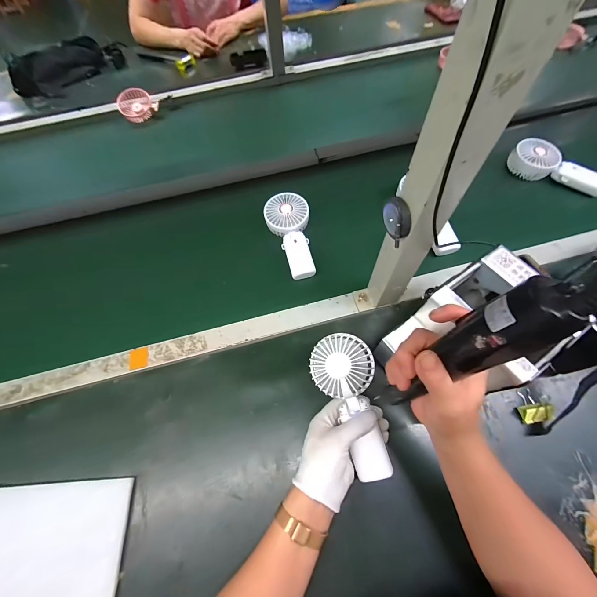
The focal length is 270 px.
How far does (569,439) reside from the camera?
1.203ft

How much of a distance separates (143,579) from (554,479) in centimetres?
52.5

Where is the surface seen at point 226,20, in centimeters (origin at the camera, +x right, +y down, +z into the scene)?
(-22.7, -87.5, 85.7)

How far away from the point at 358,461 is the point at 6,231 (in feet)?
2.951

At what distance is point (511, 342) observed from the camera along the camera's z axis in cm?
17.3

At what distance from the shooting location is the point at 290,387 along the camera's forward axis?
430 millimetres

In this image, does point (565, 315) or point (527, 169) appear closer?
point (565, 315)

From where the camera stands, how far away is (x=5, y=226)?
0.645m

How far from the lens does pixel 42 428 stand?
0.416m

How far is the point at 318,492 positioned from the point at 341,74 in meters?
1.017

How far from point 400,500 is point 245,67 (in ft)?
3.590

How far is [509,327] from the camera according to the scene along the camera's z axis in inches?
6.72

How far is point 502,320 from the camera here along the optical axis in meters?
0.174

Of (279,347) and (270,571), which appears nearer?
(270,571)

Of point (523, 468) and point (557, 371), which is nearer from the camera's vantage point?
point (523, 468)

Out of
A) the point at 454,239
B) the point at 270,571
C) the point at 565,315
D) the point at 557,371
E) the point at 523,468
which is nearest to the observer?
the point at 565,315

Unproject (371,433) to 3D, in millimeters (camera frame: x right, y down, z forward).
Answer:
(89, 166, 334)

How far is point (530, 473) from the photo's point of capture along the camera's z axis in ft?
1.166

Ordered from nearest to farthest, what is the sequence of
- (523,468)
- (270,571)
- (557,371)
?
(270,571) → (523,468) → (557,371)

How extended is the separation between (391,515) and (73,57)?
135.3cm

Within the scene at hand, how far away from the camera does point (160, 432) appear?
405 mm

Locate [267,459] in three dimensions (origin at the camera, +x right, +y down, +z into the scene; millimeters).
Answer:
(-44, 225, 381)

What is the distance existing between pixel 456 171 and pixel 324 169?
0.442 metres
